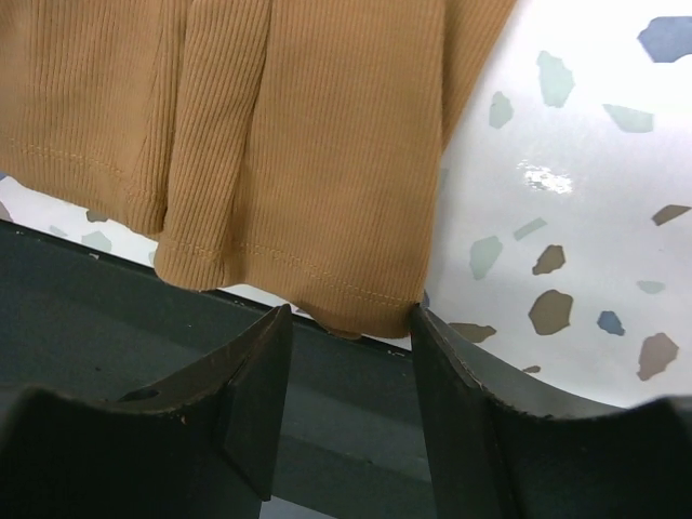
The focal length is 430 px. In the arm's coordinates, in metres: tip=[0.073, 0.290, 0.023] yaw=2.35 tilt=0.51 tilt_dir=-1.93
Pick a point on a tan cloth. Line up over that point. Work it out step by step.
Tan cloth: pixel (265, 135)
Spot straight below the gripper: (351, 315)
Gap right in the picture ≈ -0.030 m
Gap up in the picture ≈ 0.059 m
Picture right, in the arm's axes = (cos(yaw), sin(yaw)) = (cos(2.35), sin(2.35)) = (-0.703, 0.711)
Picture up, in the arm's axes = (-sin(yaw), cos(yaw)) = (-0.711, -0.703)
Move = gap right × picture right + gap up × picture up = -0.030 × (-0.703, 0.711) + 0.059 × (-0.711, -0.703) = (-0.021, -0.063) m
New position = tip + move = (0.073, 0.290) + (-0.021, -0.063) = (0.052, 0.227) m
Distance to move = √((-0.021)² + (-0.063)²) = 0.066 m
Already lined up (within 0.02 m)? 0.066 ≥ 0.02, so no
